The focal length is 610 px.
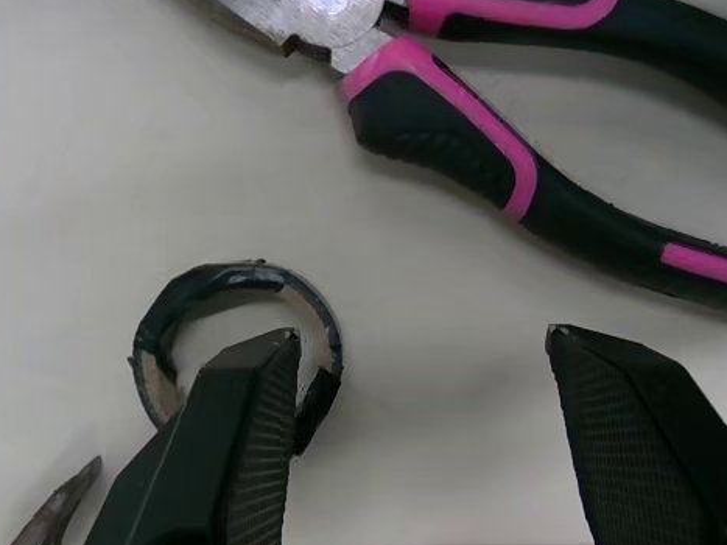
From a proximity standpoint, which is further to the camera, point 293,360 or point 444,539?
point 444,539

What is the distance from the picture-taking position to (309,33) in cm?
12.1

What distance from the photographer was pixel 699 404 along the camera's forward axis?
0.07 m

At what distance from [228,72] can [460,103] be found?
49 millimetres

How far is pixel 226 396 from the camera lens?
2.86 inches

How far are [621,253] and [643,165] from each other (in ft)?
0.07

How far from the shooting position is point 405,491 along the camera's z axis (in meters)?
0.13

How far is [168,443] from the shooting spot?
2.62 inches

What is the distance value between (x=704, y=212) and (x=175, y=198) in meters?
0.11

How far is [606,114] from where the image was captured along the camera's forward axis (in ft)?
0.41

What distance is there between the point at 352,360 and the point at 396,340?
1.0cm

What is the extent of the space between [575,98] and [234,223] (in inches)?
2.93

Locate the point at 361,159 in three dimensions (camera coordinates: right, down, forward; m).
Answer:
(0.000, -0.023, 0.127)

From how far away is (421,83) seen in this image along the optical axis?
11.5cm

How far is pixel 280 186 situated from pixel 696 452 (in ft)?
0.30

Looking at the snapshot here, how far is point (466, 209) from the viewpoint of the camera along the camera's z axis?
127 millimetres

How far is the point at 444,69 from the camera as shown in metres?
0.12

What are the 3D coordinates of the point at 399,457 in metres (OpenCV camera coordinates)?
(0.007, 0.039, 0.129)

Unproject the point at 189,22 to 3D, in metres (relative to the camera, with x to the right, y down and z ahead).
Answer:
(-0.036, -0.051, 0.128)
